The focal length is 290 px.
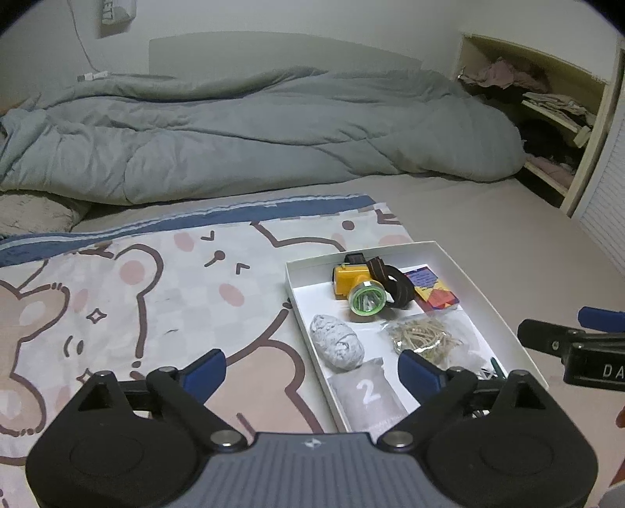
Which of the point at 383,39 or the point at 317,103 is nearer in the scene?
the point at 317,103

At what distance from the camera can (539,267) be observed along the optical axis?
1.854 feet

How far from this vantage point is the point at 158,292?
391mm

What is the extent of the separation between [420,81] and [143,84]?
3.275 feet

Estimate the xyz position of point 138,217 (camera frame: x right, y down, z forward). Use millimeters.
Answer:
(-381, -148, 547)

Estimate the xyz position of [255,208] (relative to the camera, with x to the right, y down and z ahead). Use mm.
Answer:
(-113, -154, 565)

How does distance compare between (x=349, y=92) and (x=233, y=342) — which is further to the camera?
(x=349, y=92)

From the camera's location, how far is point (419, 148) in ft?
2.45

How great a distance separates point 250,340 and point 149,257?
0.22 meters

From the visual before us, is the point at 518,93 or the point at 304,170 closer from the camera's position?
the point at 304,170

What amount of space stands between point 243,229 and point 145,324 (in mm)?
227

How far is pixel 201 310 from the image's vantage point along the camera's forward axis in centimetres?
38.6

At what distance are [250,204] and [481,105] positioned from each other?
1.07 meters

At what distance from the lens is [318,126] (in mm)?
658

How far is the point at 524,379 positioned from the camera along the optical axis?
0.08m

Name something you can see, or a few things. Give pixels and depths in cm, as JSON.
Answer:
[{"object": "colourful card box", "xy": [433, 291], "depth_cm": 42.9}, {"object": "white box", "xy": [470, 294], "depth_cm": 41.2}, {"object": "grey-white yarn ball", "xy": [336, 346], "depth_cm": 32.8}, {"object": "bear-print cloth", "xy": [136, 297], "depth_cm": 38.0}, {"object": "rumpled grey duvet", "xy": [254, 133], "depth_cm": 61.6}, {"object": "yellow headlamp", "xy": [357, 291], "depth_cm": 36.5}]

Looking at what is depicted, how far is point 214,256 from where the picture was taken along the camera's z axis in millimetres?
447

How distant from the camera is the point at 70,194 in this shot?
45.5 cm
